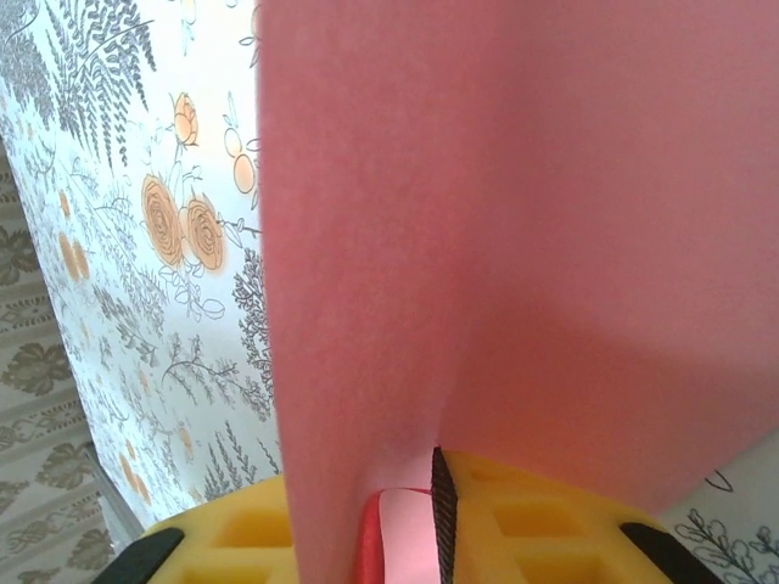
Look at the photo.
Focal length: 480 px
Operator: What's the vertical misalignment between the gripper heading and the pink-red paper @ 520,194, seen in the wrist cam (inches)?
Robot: According to the wrist camera, the pink-red paper @ 520,194 sits relative to the claw's center line at 2.1 in up.
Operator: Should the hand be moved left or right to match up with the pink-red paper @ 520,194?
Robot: Compared with the jaws, the pink-red paper @ 520,194 is off to the right.
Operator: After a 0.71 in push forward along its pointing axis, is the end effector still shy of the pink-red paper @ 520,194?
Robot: nope
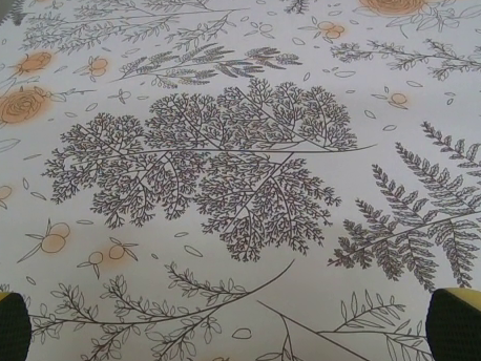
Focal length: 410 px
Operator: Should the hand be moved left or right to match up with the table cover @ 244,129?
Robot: Compared with the jaws, the table cover is off to the right.
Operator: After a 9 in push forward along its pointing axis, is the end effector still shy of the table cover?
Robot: nope
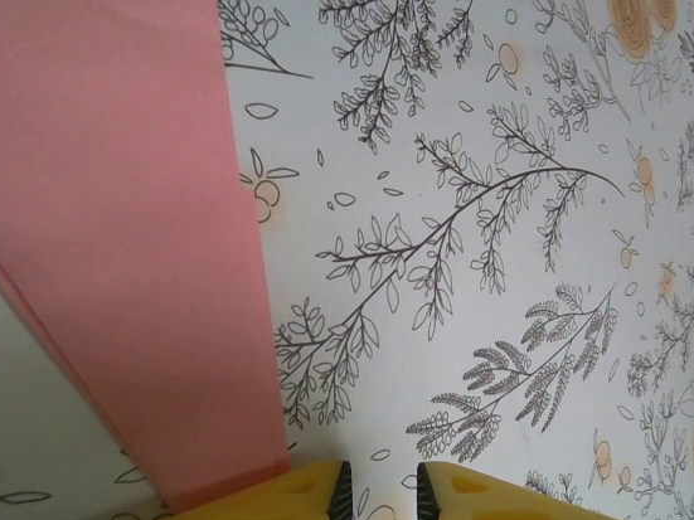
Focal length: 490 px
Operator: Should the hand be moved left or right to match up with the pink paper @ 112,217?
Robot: Compared with the jaws, the pink paper is off to the left.
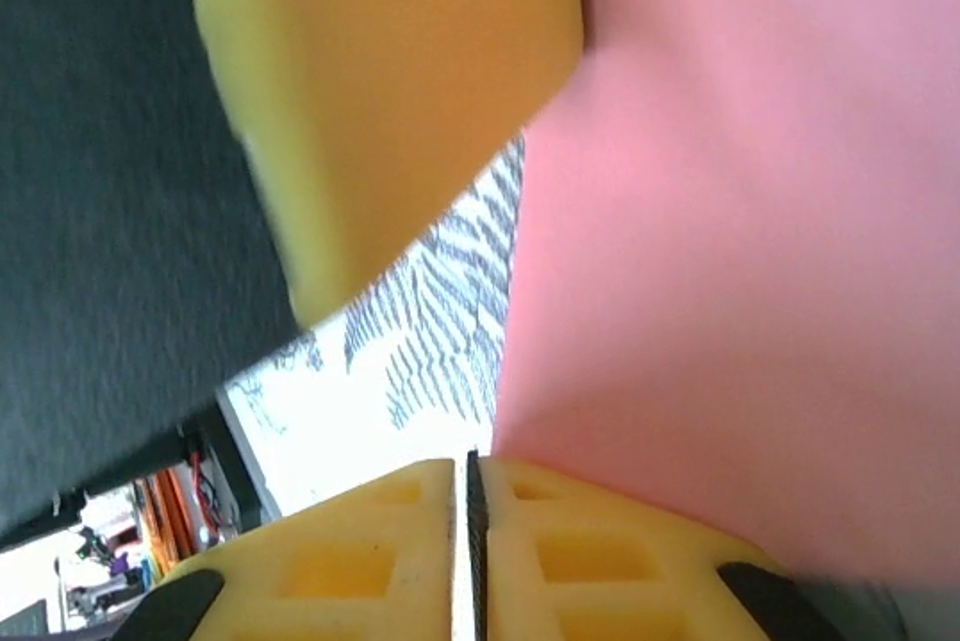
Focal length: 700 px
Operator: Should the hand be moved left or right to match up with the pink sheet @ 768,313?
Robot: Compared with the jaws, the pink sheet is off to the right.
